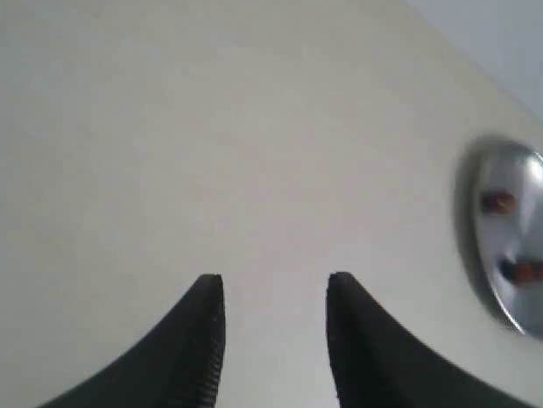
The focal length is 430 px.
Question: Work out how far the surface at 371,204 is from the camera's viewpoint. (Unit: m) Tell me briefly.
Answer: 0.394 m from the camera.

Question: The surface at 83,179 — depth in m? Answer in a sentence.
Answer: It's 0.267 m away.

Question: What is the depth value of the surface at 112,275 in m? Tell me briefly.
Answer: Depth: 0.270 m.

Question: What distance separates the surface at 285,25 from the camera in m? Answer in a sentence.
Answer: I'd estimate 0.368 m.

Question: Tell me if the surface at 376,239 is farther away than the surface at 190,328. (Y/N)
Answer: Y

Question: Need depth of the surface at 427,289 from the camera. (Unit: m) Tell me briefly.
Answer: Roughly 0.416 m from the viewpoint.

